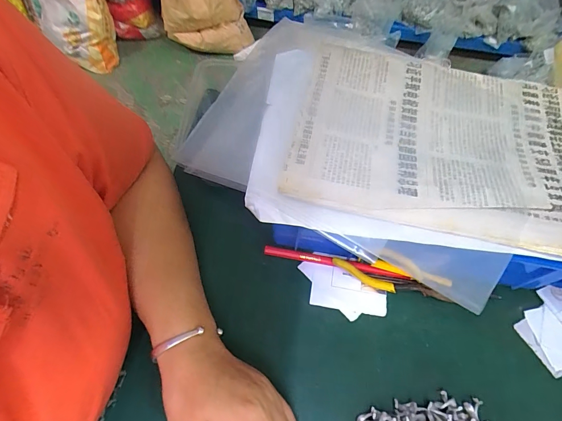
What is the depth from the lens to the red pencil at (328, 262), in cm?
33.7
